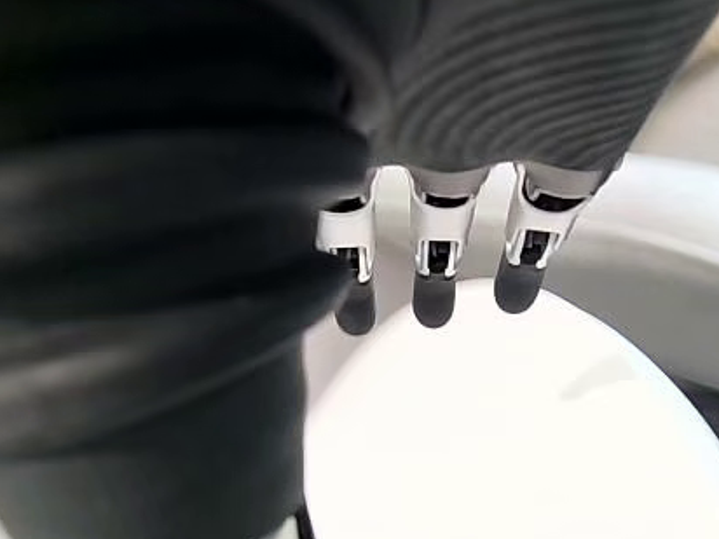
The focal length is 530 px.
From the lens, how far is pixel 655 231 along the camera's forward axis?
0.29m

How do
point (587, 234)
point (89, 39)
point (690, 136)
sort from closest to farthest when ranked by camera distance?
point (89, 39), point (587, 234), point (690, 136)

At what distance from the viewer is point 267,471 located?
2.41 inches

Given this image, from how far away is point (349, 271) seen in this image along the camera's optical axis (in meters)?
0.07

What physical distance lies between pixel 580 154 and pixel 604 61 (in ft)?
0.08

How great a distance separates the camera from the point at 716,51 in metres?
0.44

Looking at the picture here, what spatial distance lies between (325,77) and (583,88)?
37mm

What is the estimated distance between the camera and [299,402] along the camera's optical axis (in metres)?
0.07

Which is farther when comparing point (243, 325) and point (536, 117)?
point (536, 117)

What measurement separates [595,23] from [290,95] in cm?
3.5

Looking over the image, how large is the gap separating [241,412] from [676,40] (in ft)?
0.22

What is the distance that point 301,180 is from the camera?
0.183 feet

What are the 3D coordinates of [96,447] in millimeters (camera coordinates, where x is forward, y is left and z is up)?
(50, 25, -17)

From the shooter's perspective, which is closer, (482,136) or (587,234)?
(482,136)

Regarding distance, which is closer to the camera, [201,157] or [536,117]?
[201,157]

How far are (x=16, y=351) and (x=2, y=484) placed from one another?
0.01m

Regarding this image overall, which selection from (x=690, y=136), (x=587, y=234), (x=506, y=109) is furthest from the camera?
(x=690, y=136)

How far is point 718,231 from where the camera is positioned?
0.28 metres

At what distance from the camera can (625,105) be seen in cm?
7.6

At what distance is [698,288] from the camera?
288mm

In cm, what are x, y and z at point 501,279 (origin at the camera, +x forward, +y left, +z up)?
(15.0, -4.1, -0.3)

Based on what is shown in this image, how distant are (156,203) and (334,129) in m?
0.02

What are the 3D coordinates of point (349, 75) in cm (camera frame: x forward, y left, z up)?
(5.6, 0.1, 1.9)
